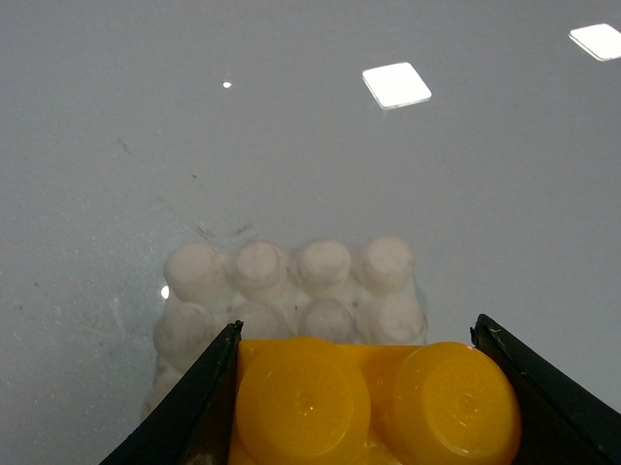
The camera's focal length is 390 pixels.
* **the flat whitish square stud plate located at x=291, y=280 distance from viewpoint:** 191 millimeters
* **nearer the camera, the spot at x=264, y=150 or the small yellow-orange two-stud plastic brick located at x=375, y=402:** the small yellow-orange two-stud plastic brick located at x=375, y=402
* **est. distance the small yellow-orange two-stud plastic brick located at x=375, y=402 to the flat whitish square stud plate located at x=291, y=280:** 110 millimeters
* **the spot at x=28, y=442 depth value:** 168 millimeters
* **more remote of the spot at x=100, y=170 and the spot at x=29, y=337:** the spot at x=100, y=170
